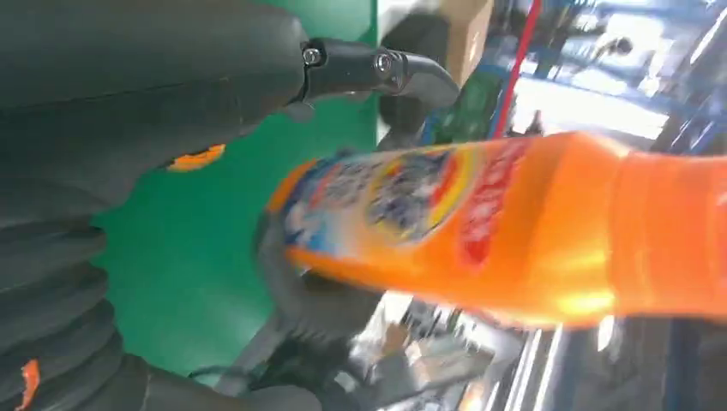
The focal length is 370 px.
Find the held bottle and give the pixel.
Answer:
(489, 223)

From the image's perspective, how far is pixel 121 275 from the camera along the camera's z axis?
0.48m
